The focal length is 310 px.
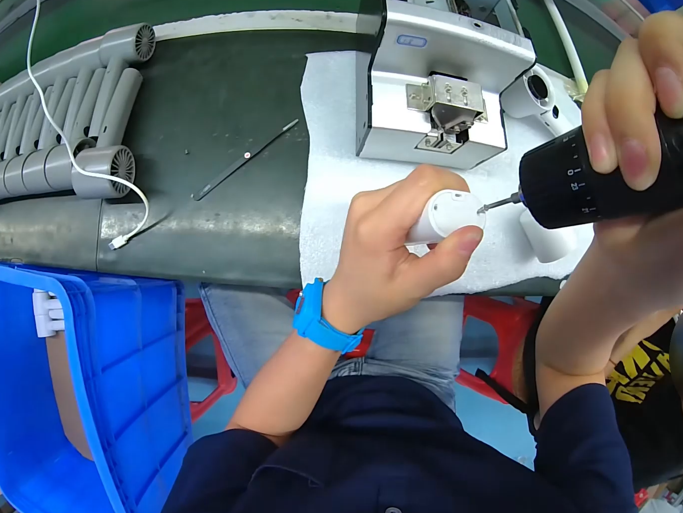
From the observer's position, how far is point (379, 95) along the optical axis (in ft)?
0.720

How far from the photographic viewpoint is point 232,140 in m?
0.287

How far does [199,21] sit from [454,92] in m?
0.339

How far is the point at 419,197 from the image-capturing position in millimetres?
143

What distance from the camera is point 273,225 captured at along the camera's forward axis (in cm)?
29.3

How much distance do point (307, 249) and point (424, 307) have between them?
27.8 cm

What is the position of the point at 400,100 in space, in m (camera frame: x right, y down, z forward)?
(0.048, -0.125, 0.221)

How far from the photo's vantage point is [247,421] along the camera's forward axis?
27.4cm

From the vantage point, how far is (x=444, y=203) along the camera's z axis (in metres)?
0.141

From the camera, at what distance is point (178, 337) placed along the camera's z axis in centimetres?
53.5

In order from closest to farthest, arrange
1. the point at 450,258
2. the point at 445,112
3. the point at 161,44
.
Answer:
the point at 450,258, the point at 445,112, the point at 161,44

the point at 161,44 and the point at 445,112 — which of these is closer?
the point at 445,112

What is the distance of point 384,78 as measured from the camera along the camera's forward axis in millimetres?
219

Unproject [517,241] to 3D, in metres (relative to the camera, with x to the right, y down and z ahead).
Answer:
(0.201, -0.017, 0.310)

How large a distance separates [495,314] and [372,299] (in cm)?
95.9

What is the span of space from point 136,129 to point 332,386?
1.385ft

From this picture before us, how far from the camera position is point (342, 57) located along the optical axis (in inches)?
11.52

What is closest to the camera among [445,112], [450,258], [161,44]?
[450,258]

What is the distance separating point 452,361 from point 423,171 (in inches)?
17.22

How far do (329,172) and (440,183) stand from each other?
165 mm

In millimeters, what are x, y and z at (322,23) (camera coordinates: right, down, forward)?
(-20, -287, 299)
